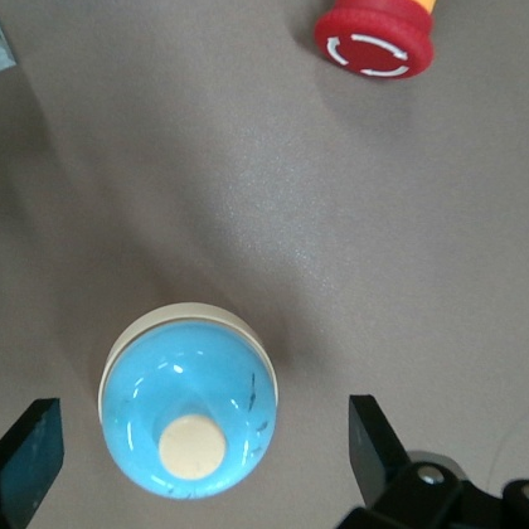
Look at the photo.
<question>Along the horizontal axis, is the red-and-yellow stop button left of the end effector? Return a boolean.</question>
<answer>false</answer>
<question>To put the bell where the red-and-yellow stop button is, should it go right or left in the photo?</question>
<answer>right</answer>
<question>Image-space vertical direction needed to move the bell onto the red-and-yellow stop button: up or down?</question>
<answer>up</answer>
